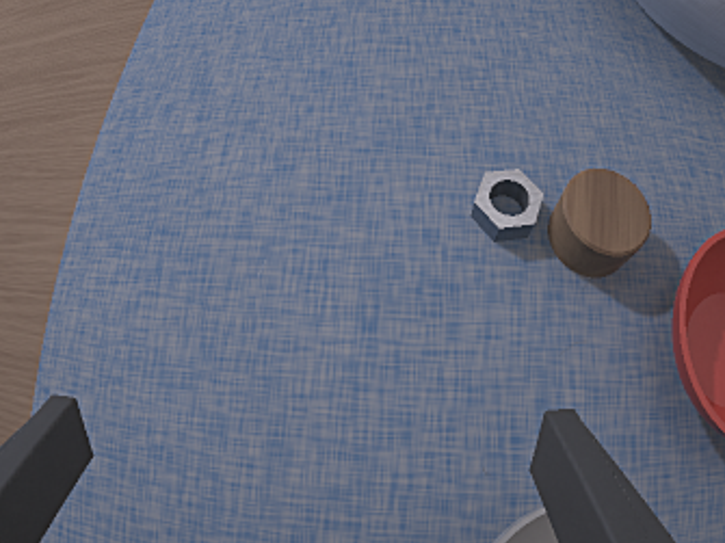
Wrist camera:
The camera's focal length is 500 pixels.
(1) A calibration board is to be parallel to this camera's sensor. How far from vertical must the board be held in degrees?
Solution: around 69 deg
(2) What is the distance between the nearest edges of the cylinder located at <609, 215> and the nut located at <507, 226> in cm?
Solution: around 0.6cm
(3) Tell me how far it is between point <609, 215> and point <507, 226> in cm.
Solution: around 4.0cm
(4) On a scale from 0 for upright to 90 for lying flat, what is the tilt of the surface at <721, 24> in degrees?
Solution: around 23 deg
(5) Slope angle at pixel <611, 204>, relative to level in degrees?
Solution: around 0 deg
